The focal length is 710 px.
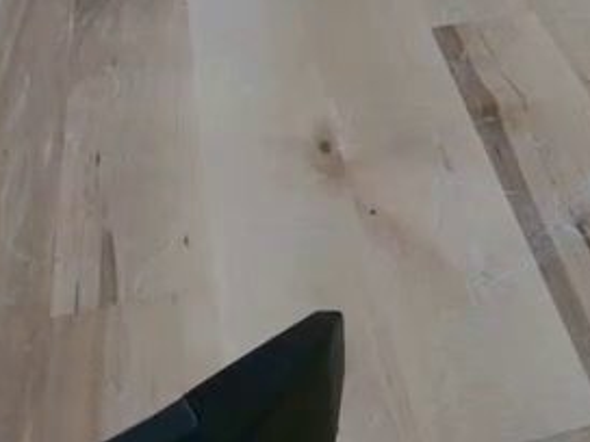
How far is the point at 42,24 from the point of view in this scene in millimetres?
293

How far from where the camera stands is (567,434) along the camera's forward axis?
0.523 ft

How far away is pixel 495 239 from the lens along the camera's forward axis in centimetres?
19.9

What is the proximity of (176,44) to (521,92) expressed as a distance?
0.13 meters

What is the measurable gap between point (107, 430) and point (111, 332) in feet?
0.09

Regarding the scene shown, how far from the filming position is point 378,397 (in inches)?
6.84

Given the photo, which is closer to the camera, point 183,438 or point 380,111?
point 183,438

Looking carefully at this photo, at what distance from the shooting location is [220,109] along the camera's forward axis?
250mm

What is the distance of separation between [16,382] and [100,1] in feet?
0.55

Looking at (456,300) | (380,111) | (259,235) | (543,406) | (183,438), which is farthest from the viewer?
(380,111)

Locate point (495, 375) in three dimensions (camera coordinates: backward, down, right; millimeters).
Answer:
(-172, 40, 51)

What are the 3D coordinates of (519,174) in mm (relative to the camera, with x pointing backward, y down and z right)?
(-213, -15, 71)

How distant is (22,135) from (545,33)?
189 mm

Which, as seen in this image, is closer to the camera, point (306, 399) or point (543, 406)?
point (306, 399)

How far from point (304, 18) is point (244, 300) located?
130 mm

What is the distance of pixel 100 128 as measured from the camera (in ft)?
0.82

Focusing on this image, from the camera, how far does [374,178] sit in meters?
0.22

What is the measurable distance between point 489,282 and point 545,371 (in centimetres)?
3.0

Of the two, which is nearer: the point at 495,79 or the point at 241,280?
the point at 241,280

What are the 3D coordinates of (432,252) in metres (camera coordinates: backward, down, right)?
(-0.199, 0.009, 0.040)

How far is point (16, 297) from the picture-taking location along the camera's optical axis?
0.690 feet

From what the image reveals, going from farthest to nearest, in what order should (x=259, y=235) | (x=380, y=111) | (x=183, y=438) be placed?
(x=380, y=111) > (x=259, y=235) > (x=183, y=438)

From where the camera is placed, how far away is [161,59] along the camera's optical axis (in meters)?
0.27
